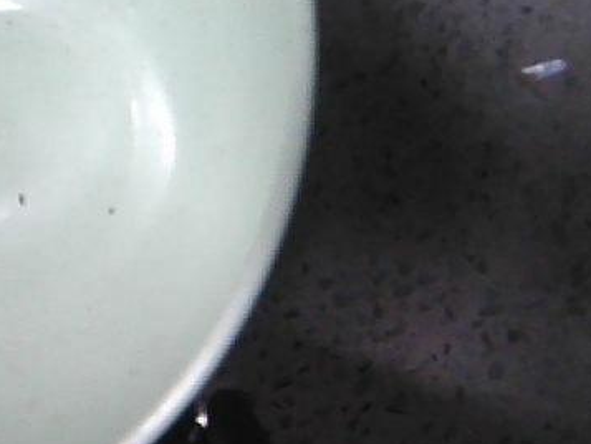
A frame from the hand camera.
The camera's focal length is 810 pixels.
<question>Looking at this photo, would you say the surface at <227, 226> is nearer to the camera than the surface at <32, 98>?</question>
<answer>yes</answer>
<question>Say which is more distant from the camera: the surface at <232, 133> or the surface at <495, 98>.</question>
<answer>For the surface at <232, 133> versus the surface at <495, 98>, the deeper object is the surface at <495, 98>.</answer>
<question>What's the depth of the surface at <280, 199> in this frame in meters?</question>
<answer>The scene depth at the surface at <280, 199> is 0.096 metres.</answer>
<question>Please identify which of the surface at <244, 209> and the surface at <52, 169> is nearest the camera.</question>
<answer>Of the surface at <244, 209> and the surface at <52, 169>, the one in front from the camera's view is the surface at <244, 209>.</answer>
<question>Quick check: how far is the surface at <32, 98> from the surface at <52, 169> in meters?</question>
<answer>The surface at <32, 98> and the surface at <52, 169> are 0.014 metres apart.</answer>
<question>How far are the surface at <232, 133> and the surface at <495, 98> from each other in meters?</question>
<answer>Measured point to point, the surface at <232, 133> and the surface at <495, 98> are 0.053 metres apart.</answer>
